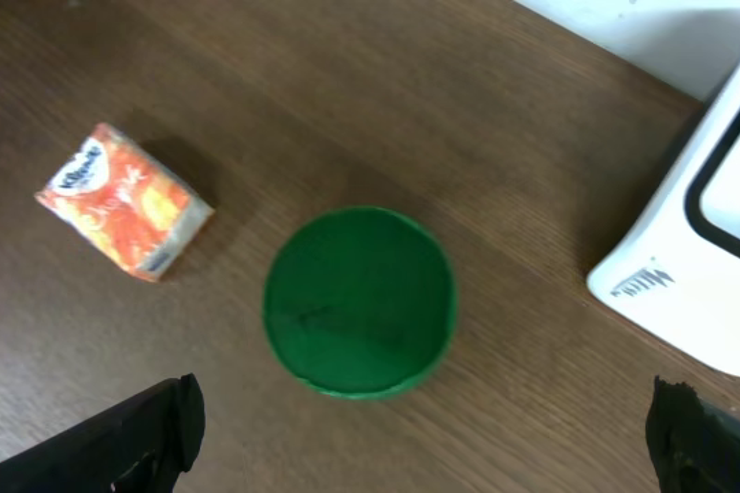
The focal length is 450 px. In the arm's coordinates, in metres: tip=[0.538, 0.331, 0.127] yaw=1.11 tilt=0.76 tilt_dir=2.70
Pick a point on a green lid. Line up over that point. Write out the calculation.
Green lid: at (358, 306)
Going straight down, the gripper lands at: (419, 402)
Error right in the picture ≈ -0.020 m
Error up in the picture ≈ 0.031 m
Picture right, in the arm's axes = (cos(yaw), sin(yaw)) = (cos(1.11), sin(1.11)) = (0.445, 0.896)
Picture up, in the arm's axes = (-sin(yaw), cos(yaw)) = (-0.896, 0.445)
Move = error right × picture right + error up × picture up = -0.020 × (0.445, 0.896) + 0.031 × (-0.896, 0.445) = (-0.037, -0.004) m
New position = tip + move = (0.538, 0.331) + (-0.037, -0.004) = (0.501, 0.327) m
Length of the move = √((-0.037)² + (-0.004)²) = 0.037 m
Lined up before the move (within 0.02 m)? 0.037 ≥ 0.02, so no
